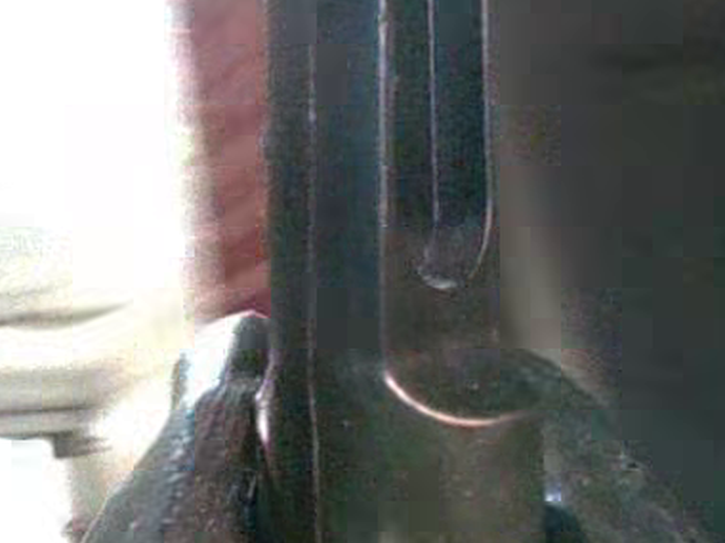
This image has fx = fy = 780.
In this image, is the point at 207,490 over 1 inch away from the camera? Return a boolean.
True
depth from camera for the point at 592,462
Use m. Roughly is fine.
About 0.06 metres.
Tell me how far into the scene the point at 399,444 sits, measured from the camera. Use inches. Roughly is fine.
Looks like 2 inches.
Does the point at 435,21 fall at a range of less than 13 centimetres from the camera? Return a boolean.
True
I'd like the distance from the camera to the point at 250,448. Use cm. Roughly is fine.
It's about 6 centimetres away.
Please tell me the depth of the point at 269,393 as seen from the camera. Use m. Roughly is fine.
Its depth is about 0.06 metres.
